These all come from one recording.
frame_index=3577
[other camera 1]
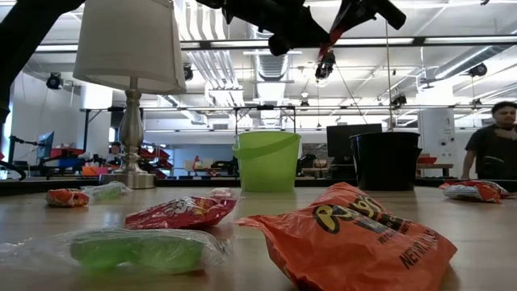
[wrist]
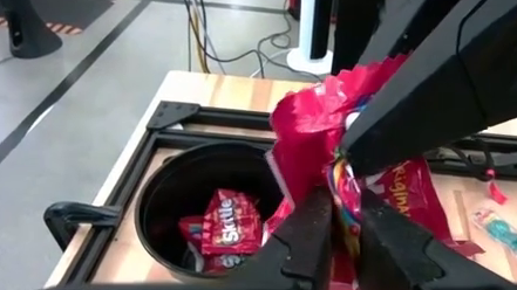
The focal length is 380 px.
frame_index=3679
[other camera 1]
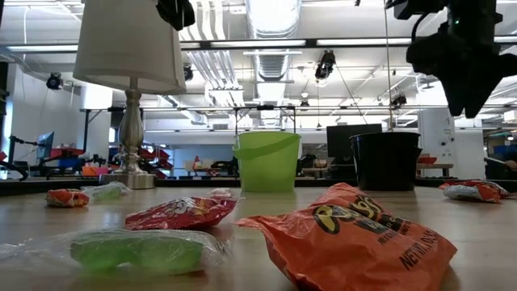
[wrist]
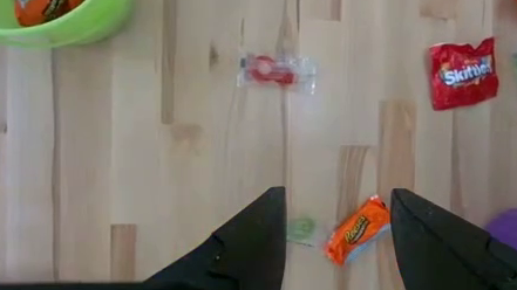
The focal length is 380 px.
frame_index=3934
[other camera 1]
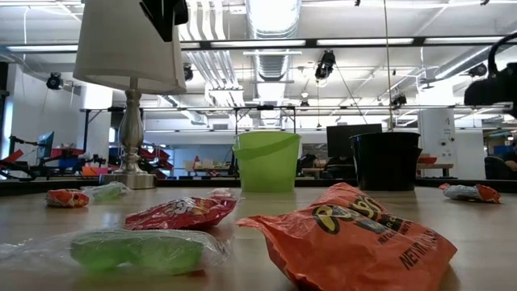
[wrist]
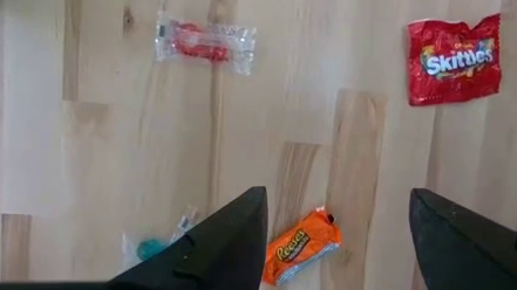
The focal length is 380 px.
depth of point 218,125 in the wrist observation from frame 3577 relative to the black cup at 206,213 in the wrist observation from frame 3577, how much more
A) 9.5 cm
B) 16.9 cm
B) 16.9 cm
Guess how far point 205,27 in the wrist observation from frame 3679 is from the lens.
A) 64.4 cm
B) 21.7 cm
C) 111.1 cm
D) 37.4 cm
D) 37.4 cm
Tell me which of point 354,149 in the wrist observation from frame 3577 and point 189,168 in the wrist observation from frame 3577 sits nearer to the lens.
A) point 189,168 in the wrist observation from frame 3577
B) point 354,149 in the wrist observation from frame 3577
B) point 354,149 in the wrist observation from frame 3577
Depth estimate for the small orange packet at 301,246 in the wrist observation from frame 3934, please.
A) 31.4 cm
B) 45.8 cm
A) 31.4 cm
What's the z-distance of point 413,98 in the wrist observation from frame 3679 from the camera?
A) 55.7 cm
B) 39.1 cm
B) 39.1 cm
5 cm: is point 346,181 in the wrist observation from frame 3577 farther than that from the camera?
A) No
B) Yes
B) Yes
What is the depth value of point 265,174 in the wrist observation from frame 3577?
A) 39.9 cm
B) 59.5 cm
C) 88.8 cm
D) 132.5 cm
A) 39.9 cm
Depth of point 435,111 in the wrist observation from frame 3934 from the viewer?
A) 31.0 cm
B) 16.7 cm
A) 31.0 cm
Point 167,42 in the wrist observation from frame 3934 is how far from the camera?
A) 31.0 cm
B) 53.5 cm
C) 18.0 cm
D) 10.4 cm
A) 31.0 cm
